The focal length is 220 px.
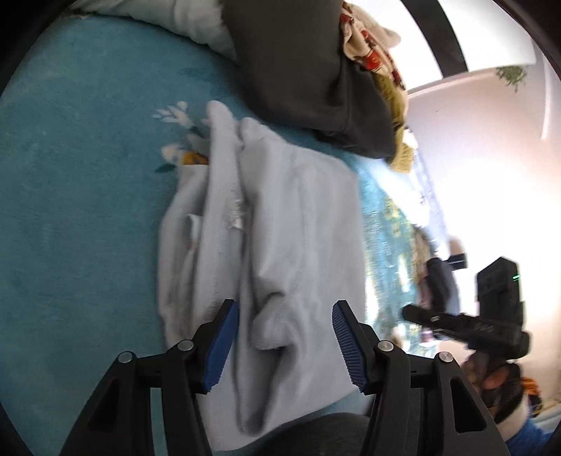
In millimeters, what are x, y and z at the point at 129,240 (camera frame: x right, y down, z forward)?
(-83, -2, 95)

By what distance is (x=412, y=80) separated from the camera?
112.3 centimetres

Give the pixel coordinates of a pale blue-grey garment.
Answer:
[280,231]

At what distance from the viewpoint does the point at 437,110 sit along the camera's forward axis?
1224mm

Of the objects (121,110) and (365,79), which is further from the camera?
(365,79)

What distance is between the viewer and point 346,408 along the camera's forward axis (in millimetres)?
218

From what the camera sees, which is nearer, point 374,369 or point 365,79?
point 374,369

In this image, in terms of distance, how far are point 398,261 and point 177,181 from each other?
1.440ft

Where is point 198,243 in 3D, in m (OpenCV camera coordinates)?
(-0.046, 0.000, 0.112)

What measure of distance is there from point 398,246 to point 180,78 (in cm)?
48.3

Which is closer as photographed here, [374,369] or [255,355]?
[374,369]

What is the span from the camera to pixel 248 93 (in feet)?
0.55

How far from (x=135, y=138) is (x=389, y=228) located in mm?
434

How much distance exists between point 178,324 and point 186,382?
0.191 feet

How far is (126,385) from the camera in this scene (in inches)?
1.82

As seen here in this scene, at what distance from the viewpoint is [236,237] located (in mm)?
128

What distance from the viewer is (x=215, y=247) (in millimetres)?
117

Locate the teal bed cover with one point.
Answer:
[77,210]

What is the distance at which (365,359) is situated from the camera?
0.230 feet
